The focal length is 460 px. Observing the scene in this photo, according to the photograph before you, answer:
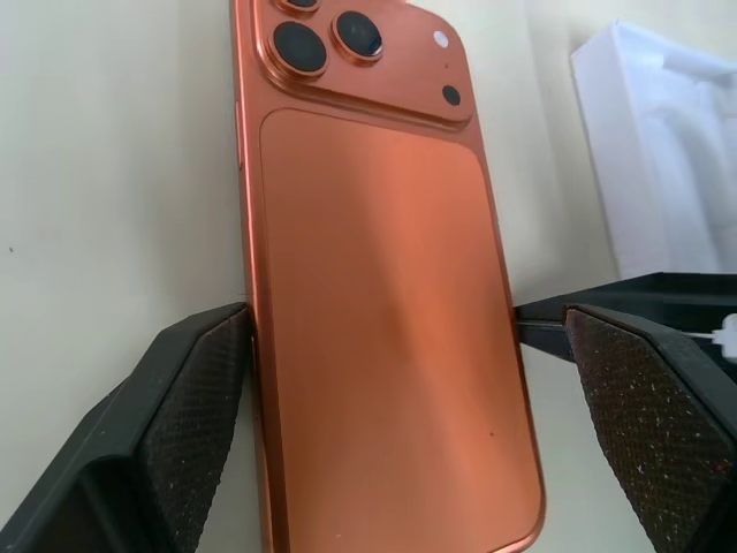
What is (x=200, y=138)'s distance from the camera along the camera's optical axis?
111 millimetres

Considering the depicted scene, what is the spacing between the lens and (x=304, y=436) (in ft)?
0.287

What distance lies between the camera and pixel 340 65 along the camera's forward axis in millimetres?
112

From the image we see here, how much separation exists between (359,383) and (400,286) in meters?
0.025

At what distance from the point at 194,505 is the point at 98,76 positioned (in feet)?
0.311

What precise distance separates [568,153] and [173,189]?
6.01 inches

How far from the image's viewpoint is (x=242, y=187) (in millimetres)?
96

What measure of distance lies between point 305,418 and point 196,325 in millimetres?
28

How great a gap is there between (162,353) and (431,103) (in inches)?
3.86

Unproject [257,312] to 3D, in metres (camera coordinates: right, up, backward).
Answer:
(-0.022, -0.007, -0.090)

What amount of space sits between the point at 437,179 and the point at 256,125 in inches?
1.98

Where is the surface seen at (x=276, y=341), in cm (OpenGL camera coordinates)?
(-1.8, -1.2, -8.9)

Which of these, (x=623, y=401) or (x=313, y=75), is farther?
(x=313, y=75)

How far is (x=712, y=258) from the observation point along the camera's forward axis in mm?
212

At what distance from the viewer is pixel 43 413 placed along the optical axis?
0.085 meters

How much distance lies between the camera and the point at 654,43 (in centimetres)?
20.5

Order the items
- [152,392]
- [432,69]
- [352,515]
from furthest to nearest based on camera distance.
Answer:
[432,69] > [352,515] > [152,392]

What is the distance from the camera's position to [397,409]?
0.328 ft

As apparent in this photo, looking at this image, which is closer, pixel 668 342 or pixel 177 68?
pixel 668 342

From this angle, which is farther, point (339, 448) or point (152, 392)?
point (339, 448)

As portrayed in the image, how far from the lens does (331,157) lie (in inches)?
4.16

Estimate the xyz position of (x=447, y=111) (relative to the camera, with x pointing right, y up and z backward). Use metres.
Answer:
(0.022, 0.049, -0.131)

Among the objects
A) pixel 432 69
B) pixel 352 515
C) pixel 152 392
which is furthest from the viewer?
pixel 432 69
